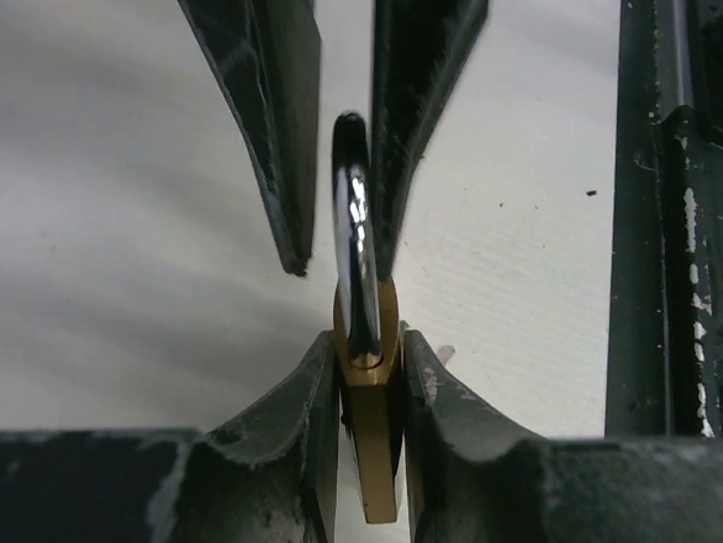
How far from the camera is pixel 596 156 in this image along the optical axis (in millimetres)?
272

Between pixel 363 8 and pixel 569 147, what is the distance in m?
0.146

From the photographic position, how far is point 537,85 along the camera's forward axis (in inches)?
11.40

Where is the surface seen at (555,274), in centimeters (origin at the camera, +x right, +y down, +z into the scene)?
(9.2, 0.2, 22.5)

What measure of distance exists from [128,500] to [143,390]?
146mm

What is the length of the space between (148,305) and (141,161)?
6.7cm

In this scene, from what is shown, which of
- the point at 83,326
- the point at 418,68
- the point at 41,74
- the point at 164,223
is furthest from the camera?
the point at 41,74

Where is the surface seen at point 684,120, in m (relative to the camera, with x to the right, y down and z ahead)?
(0.210, -0.099, 0.304)

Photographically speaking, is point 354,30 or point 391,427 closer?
point 391,427

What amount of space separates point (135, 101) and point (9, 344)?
116 mm

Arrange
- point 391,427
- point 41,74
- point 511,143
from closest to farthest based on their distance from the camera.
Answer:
point 391,427, point 41,74, point 511,143

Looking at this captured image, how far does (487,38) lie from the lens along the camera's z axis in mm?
300

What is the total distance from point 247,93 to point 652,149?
0.316 meters

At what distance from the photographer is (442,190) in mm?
233

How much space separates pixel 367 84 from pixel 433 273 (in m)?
0.114

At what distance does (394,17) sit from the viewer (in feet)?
0.256

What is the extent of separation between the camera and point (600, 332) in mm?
215

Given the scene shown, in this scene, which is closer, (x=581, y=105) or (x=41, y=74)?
(x=41, y=74)

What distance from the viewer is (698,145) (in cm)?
29.5

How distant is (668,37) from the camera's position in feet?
1.226

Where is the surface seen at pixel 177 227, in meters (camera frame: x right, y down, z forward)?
(-0.073, -0.017, 0.194)

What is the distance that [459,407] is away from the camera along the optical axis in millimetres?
86

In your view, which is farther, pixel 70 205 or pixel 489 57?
pixel 489 57
